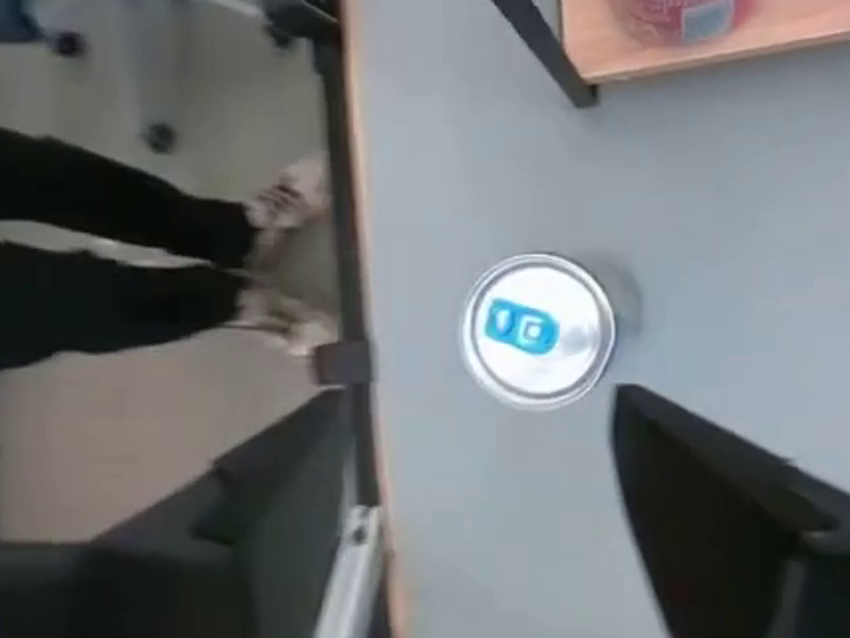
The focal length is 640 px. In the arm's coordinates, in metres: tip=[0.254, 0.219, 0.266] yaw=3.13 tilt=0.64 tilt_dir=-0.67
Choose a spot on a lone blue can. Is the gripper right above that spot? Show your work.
Lone blue can: pixel (539, 330)
Where the gripper would land: (669, 347)
Gap right in the image ≈ -0.021 m
Gap up in the image ≈ 0.012 m
Image right, in the arm's axes = (cos(yaw), sin(yaw)) = (cos(3.13), sin(3.13)) = (-1.000, 0.012)
Image up, in the arm's axes = (-sin(yaw), cos(yaw)) = (-0.012, -1.000)
Move = gap right × image right + gap up × image up = -0.021 × (-1.000, 0.012) + 0.012 × (-0.012, -1.000) = (0.021, -0.012) m
Target = tip + move = (0.254, 0.219) + (0.021, -0.012) = (0.275, 0.207) m
Length of the move = √(0.021² + (-0.012)²) = 0.024 m
Lined up (within 0.02 m)? 0.024 ≥ 0.02, so no
